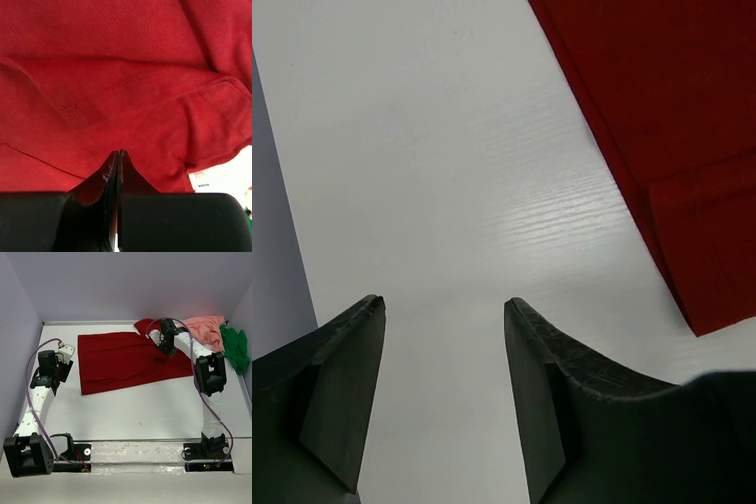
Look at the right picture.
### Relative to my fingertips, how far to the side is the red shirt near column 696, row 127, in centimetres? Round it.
Around 14 centimetres to the right.

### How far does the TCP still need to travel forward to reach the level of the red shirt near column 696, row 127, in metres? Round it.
0.12 metres in the pointing direction.

